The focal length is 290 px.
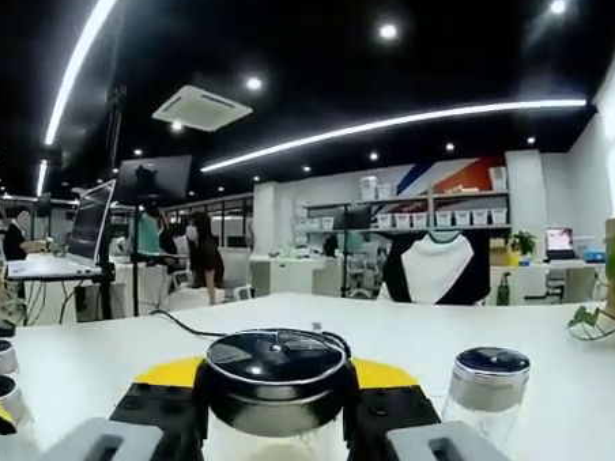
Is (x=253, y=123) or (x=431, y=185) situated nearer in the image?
(x=253, y=123)

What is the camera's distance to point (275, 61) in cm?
260.3

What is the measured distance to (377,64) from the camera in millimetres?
2693

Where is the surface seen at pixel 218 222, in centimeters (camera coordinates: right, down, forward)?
(-181.3, -16.9, 566.4)

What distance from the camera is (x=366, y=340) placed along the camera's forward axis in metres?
0.550

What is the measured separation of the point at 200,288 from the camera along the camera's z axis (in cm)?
212.5

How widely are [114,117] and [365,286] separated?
4483 millimetres

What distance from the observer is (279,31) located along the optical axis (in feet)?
7.050

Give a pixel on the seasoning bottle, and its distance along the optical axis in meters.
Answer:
(276, 430), 0.083 meters

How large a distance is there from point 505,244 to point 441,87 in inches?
80.68

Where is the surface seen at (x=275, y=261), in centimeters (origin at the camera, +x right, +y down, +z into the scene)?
(-38.8, 38.2, 347.6)

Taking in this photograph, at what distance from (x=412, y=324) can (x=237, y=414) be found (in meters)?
0.669

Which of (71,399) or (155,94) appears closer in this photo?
(71,399)

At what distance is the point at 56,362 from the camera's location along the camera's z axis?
0.907 feet

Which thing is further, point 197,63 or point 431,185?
point 431,185

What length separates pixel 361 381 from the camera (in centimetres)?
8.9

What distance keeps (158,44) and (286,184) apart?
396.8 cm

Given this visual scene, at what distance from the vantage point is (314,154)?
542.8cm

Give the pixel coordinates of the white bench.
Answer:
(606,410)
